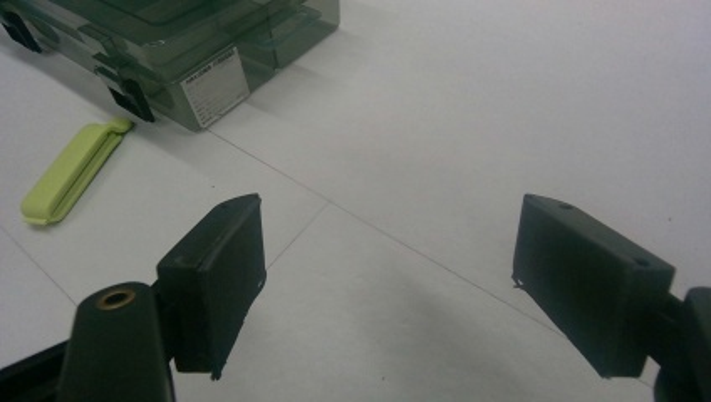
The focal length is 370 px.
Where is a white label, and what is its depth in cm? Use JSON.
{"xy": [215, 87], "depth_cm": 18.1}
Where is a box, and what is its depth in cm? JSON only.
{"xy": [181, 54], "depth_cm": 15.9}
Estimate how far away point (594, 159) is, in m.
0.17
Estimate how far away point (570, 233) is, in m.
0.08
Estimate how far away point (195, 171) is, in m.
0.17
